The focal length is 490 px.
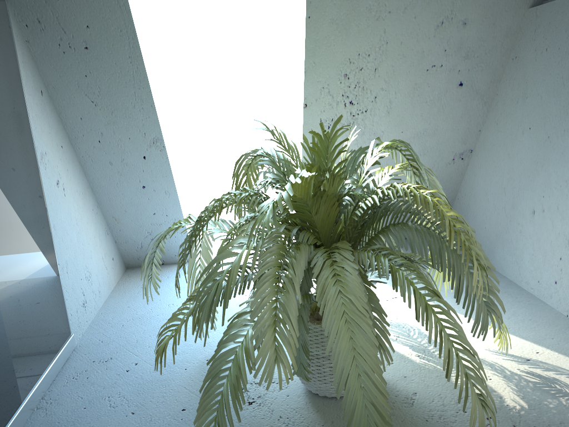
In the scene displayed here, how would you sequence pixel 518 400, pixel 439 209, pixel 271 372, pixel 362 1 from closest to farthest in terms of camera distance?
pixel 271 372 < pixel 439 209 < pixel 518 400 < pixel 362 1

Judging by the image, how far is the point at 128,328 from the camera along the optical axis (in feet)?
7.26

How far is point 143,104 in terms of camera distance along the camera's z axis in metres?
2.17

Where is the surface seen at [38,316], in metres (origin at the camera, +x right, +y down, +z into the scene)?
(-0.88, 0.37, 1.76)

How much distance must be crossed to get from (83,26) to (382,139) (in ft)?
4.75

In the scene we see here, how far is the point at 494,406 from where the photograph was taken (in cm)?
119

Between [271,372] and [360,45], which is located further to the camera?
[360,45]

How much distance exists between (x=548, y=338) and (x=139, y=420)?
1483 millimetres

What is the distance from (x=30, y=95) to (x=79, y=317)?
37.5 inches

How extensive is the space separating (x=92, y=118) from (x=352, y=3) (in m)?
1.21

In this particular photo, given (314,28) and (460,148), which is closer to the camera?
(314,28)

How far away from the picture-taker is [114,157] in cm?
237

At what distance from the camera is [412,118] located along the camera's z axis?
2.42 m

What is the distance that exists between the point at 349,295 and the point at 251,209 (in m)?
0.57

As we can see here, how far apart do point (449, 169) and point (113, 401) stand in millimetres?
2040

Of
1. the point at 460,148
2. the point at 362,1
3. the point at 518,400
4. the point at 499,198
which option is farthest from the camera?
the point at 460,148

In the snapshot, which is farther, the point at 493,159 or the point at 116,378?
the point at 493,159

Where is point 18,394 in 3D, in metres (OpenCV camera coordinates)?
(-0.85, 0.57, 1.56)

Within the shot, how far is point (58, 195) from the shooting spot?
2062 millimetres

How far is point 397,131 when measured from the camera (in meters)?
2.47

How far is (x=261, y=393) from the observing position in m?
1.64

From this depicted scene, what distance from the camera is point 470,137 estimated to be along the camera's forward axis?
2.57 meters

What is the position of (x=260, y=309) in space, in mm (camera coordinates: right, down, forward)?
(-55, 226, 1154)
